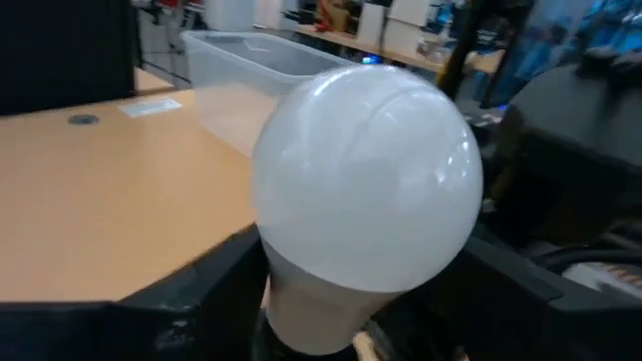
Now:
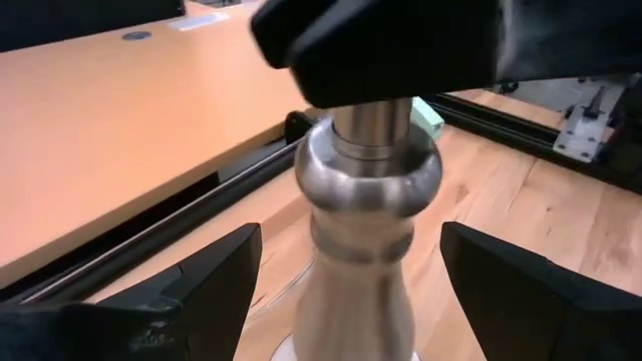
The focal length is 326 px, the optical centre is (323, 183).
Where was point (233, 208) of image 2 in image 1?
hidden
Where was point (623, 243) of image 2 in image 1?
out of view
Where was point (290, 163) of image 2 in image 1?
hidden
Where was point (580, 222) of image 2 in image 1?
hidden
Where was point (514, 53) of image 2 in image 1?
moved
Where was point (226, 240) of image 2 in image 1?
on the gripper
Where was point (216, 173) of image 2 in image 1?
hidden
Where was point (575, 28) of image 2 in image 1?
moved
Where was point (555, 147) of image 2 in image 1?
hidden
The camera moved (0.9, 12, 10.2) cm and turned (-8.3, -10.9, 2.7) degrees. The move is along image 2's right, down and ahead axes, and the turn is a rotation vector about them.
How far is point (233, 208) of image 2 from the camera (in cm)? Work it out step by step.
In image 1: hidden, so can't triangulate
Estimated depth ≈ 43.0 cm
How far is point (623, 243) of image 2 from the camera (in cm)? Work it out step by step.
In image 1: out of view, so can't triangulate
Estimated depth ≈ 39.6 cm
